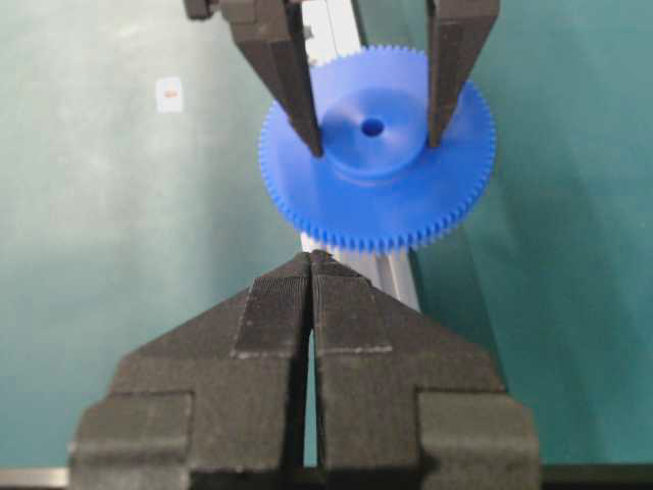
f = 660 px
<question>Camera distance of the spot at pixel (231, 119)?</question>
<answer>46.2 cm</answer>
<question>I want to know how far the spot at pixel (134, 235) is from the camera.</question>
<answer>42.0 cm</answer>
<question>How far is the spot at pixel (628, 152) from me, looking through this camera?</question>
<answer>43.5 cm</answer>
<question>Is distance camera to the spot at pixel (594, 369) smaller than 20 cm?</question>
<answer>No</answer>
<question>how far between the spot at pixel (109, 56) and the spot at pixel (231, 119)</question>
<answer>11.5 cm</answer>
